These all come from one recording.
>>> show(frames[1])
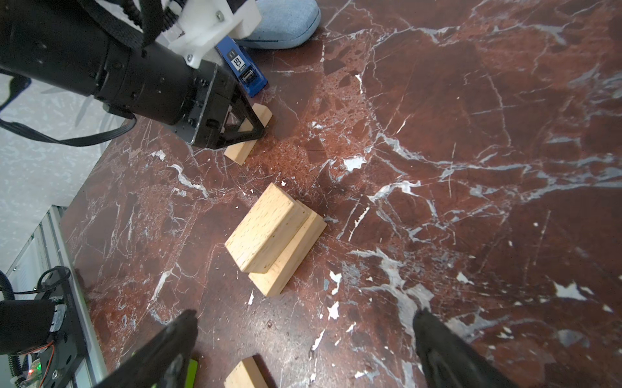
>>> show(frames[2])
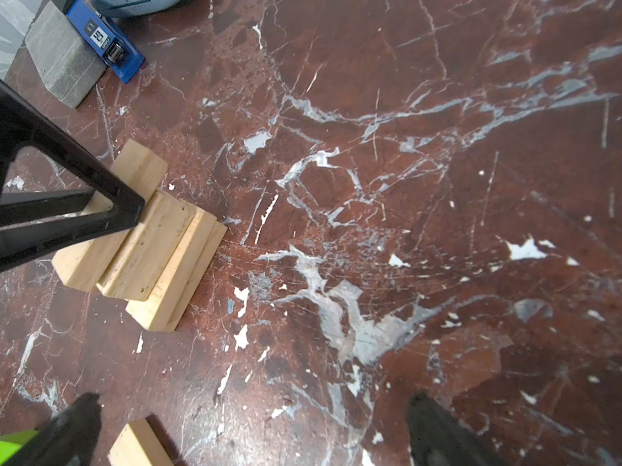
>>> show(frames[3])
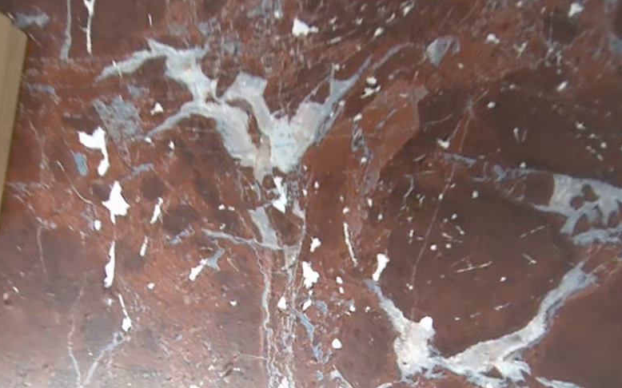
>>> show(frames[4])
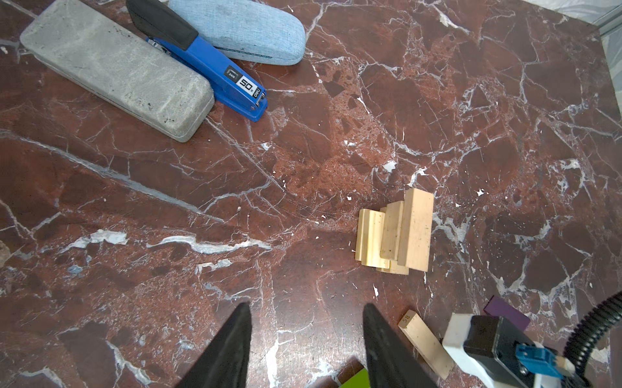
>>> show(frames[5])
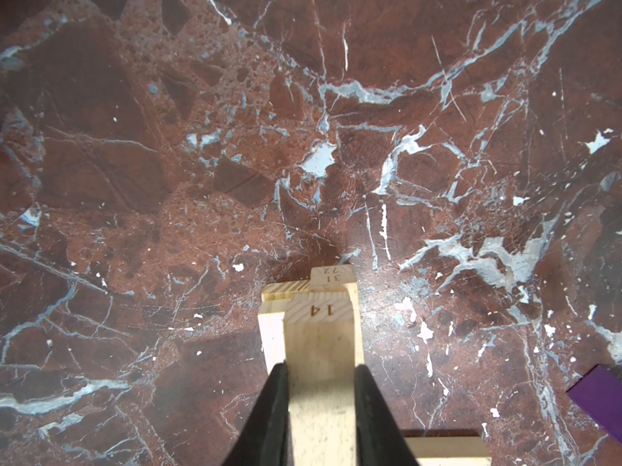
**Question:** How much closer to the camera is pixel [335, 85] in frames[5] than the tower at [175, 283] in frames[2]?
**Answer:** 37 mm

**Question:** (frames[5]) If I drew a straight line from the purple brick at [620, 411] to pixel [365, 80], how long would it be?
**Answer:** ~252 mm

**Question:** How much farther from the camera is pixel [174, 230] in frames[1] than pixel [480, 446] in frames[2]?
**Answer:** 216 mm

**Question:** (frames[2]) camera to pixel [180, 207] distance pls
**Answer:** ~167 mm

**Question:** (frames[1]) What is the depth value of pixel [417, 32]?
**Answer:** ~230 mm

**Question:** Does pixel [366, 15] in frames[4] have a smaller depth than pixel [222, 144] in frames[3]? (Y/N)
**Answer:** N

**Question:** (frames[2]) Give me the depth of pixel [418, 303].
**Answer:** ~159 mm

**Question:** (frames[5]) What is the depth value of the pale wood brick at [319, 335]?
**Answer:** ~80 mm

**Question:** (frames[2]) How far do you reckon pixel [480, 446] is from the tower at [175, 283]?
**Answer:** ~155 mm

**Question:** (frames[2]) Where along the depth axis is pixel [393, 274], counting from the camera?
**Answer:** ~166 mm

